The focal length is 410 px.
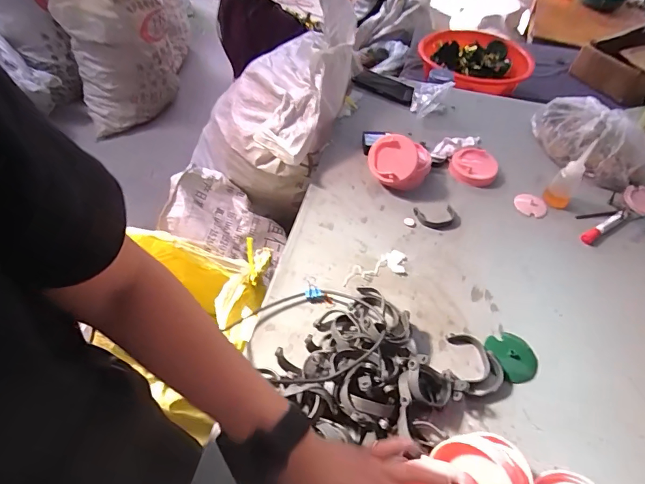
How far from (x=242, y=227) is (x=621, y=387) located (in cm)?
89.4

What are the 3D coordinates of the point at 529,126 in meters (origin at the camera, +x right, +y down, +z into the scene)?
(0.491, -0.275, 0.978)

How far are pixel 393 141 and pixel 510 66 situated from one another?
871 mm

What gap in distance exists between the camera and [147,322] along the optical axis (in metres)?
0.34

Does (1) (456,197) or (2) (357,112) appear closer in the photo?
(1) (456,197)

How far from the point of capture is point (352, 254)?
73.8cm

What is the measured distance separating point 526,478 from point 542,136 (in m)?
0.74

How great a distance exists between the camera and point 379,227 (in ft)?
2.56

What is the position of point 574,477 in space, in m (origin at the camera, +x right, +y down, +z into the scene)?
(0.309, 0.287, 0.503)

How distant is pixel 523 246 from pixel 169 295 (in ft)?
2.15

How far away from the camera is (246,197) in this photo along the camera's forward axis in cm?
120.1

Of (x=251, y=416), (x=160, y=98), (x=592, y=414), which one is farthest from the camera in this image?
(x=160, y=98)

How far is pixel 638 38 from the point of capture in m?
1.34

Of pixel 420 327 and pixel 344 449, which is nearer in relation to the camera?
pixel 344 449

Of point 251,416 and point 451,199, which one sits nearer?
point 251,416

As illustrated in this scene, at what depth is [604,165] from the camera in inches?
32.84

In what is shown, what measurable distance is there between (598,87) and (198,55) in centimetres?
210.4

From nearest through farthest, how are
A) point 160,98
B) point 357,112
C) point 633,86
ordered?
1. point 357,112
2. point 633,86
3. point 160,98

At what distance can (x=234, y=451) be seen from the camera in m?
0.36

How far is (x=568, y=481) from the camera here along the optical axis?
0.50 meters

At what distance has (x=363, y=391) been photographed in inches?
20.69

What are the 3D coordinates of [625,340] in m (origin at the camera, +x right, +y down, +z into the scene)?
(0.483, 0.156, 0.656)

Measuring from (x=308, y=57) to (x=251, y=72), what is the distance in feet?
0.50
